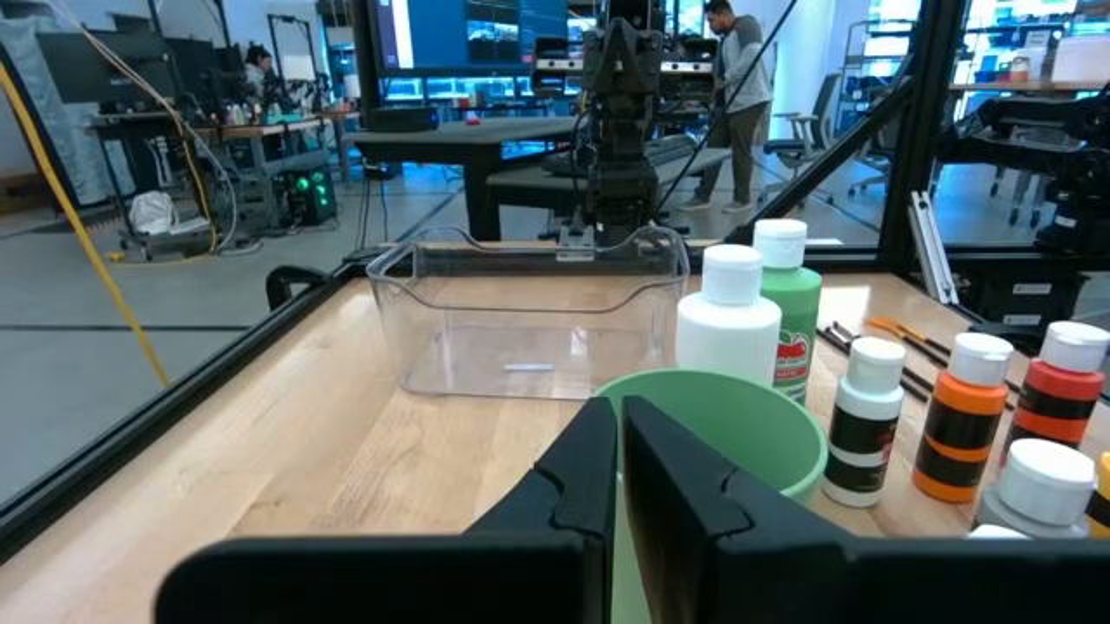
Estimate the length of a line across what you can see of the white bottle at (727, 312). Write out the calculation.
Actual size ~ 4.9 cm
Edges: (678, 307), (782, 319)
Size in pixels = sqrt((782 - 678)**2 + (319 - 307)**2) = 105 px
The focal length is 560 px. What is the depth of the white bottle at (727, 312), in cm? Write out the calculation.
Depth = focal length * actual size / size in pixels = 560 * 4.9 / 105 = 26.1 cm
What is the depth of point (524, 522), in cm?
6.0
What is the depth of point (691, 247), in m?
0.812
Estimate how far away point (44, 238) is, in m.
4.750
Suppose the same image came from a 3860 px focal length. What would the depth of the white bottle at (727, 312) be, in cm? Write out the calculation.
Depth = focal length * actual size / size in pixels = 3860 * 4.9 / 105 = 180.1 cm
